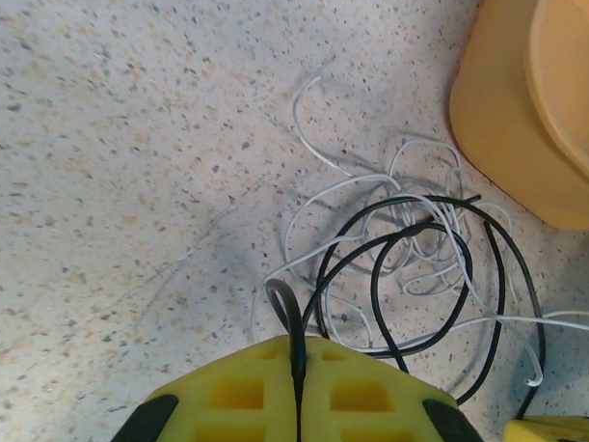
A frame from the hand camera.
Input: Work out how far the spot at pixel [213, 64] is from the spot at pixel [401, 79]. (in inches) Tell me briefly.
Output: Straight line: 4.4 inches.
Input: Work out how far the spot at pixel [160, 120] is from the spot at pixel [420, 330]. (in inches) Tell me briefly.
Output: Straight line: 6.7 inches.
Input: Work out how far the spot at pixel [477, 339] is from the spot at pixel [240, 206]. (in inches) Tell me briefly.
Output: Straight line: 6.3 inches.
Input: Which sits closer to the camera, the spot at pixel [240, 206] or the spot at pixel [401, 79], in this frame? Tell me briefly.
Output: the spot at pixel [240, 206]
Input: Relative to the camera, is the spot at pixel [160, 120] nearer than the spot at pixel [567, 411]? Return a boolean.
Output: True
